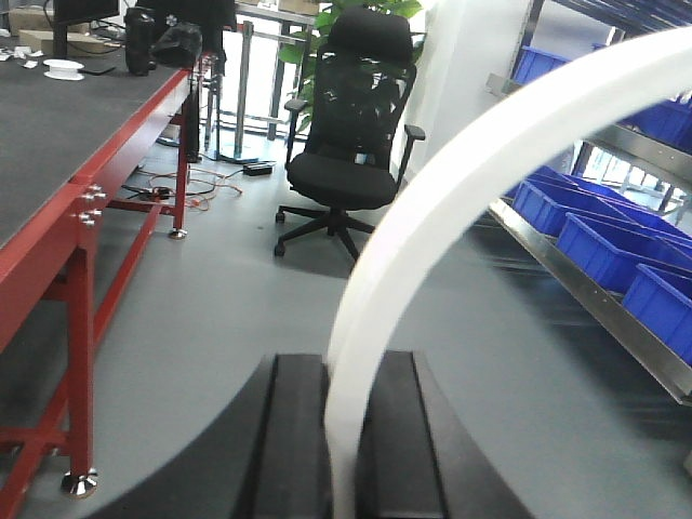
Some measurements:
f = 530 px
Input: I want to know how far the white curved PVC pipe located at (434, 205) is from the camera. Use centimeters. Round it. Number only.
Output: 8
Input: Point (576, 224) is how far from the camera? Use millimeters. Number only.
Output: 2072
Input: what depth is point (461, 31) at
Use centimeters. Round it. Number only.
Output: 279
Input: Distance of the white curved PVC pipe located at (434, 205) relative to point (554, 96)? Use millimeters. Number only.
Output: 23
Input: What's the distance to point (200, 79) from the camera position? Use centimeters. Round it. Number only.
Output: 222
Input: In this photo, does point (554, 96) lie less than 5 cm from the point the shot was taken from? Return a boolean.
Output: false
